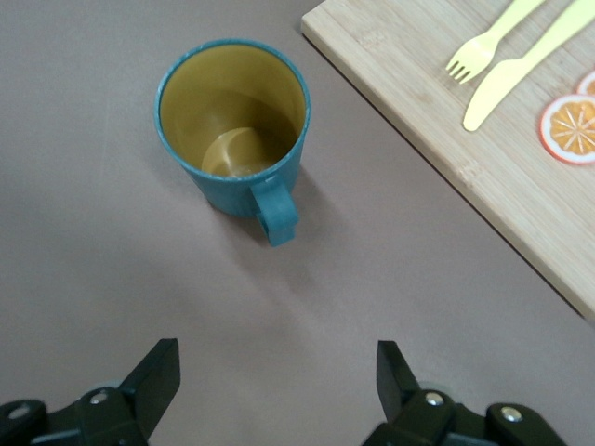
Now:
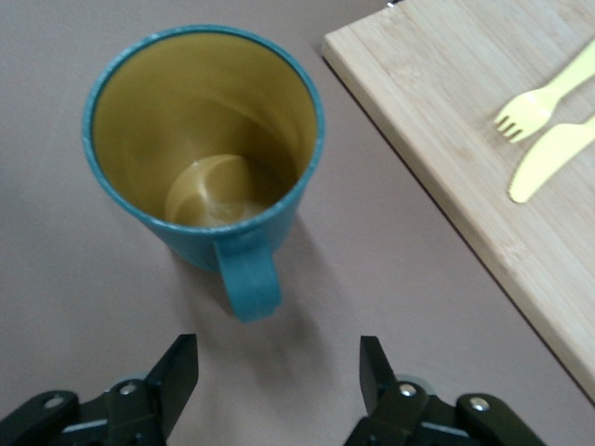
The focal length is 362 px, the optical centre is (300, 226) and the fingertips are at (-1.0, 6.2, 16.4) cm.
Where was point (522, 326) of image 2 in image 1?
[483, 225]
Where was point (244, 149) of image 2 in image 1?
[254, 122]
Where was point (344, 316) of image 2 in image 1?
[347, 236]
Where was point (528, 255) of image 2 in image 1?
[481, 170]
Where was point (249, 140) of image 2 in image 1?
[256, 115]
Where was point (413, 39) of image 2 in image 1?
[375, 7]
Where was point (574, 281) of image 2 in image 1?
[517, 185]
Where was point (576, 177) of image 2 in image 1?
[518, 103]
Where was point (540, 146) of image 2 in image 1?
[486, 82]
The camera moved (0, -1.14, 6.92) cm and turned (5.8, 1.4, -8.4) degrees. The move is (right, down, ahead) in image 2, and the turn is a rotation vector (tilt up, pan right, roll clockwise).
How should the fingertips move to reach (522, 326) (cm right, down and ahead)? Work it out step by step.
Match in image 1: (483, 225)
Lens distortion: small
Corrected for the turn = (483, 225) rotated by (-5.8, -1.4, 8.4) degrees = (469, 288)
Shift in x = 469 − 522 = -53 px
Pixels from centre = 469 − 300 = 169 px
Depth = (focal length × move right − pixels from centre × move ahead) ÷ shift = (362 × 0 − 169 × 6.92) ÷ (-53) = (0 − 1169.48) ÷ (-53) = -1169.48 ÷ (-53) = 22.1 cm
Right of the camera ≈ 13.8 cm
Down from the camera ≈ 6.2 cm
Offset = (right, down, depth) − fingertips = (13.8, 6.2, 22.1) − (-1.0, 6.2, 16.4) = (14.8, 0.0, 5.7) cm
Would closing now pinch that exact spot? no
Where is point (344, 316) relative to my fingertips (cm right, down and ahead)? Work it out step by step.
Match in image 1: (347, 236)
Lens distortion: small
Corrected for the turn = (347, 236) rotated by (-5.8, -1.4, 8.4) degrees = (334, 279)
Shift in y = 279 − 316 = -37 px
Pixels from centre = 279 − 226 = 53 px
Depth = (focal length × move down − pixels from centre × move ahead) ÷ shift = (362 × (-1.14) − 53 × 6.92) ÷ (-37) = (-412.68 − 366.76) ÷ (-37) = -779.44 ÷ (-37) = 21.1 cm
Right of the camera = (x − centre x) × depth ÷ focal length = (344 − 300) × 21.1 ÷ 362 = 2.6 cm
Down from the camera = (y − centre y) × depth ÷ focal length = (316 − 226) × 21.1 ÷ 362 = 5.2 cm
Offset = (right, down, depth) − fingertips = (2.6, 5.2, 21.1) − (-1.0, 6.2, 16.4) = (3.6, -1.0, 4.7) cm
Would closing now pinch that exact spot? no
